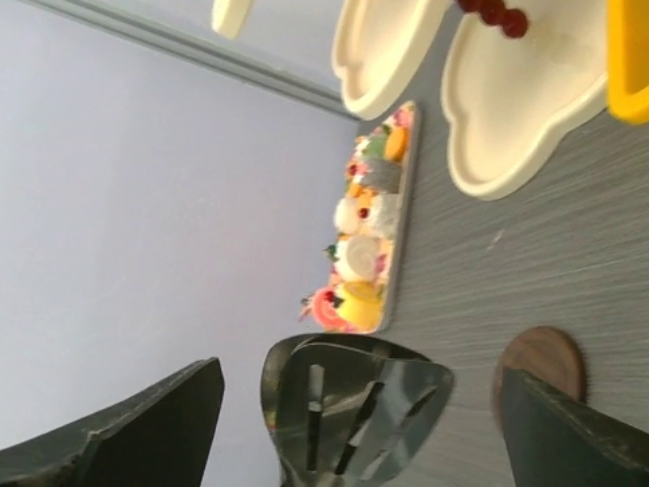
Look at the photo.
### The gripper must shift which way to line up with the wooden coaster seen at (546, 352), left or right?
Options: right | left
right

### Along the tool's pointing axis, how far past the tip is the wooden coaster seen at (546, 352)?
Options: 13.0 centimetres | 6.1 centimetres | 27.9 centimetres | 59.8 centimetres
13.0 centimetres

